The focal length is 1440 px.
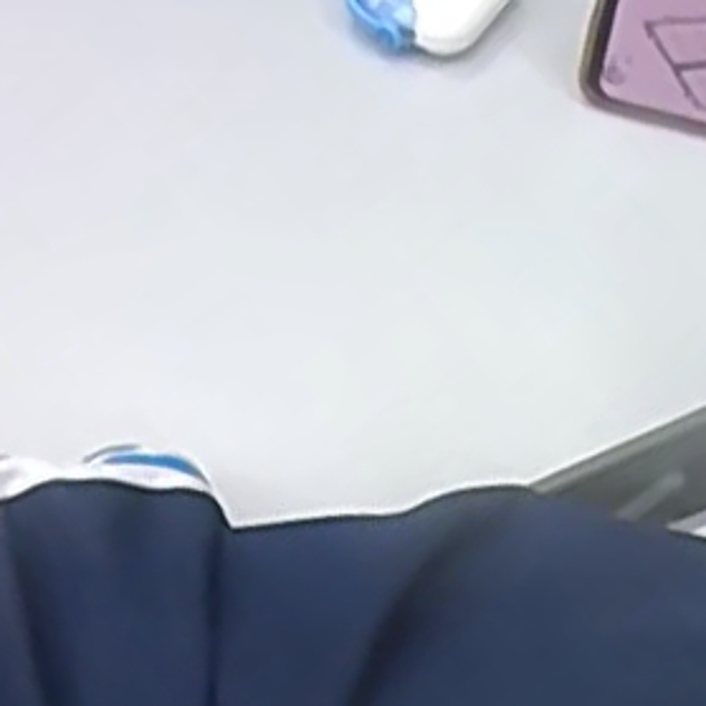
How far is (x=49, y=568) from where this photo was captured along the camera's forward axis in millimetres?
325

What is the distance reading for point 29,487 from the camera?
0.34 m

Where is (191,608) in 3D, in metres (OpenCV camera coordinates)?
(-0.036, 0.057, 0.324)

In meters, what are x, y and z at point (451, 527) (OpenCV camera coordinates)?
(0.024, 0.042, 0.351)

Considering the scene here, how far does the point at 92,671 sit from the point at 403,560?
74 mm

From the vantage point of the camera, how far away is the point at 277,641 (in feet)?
1.06

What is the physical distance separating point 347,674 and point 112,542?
0.200 feet

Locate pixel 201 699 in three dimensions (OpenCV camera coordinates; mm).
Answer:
(-32, 74, 314)

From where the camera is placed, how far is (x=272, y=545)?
1.154 feet

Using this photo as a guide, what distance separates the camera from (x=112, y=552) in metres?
0.33

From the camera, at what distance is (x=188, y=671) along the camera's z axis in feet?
1.04

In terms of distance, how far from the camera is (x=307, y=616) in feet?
1.07

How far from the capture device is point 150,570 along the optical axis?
0.33 meters

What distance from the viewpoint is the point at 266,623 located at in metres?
0.33
